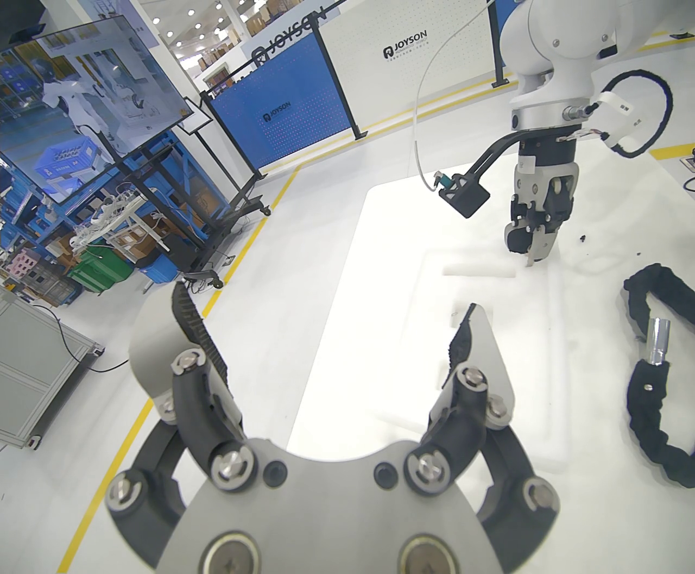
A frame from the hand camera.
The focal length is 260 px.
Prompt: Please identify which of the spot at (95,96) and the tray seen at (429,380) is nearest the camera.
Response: The tray seen at (429,380) is nearer.

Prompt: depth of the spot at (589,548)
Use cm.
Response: About 18 cm.

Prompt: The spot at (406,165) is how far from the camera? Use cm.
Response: 206 cm, roughly.

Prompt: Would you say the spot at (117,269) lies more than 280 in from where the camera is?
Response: no

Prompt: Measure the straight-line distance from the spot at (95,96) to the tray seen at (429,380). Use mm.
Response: 2564 mm or so.

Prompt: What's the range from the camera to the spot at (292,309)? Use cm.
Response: About 153 cm.

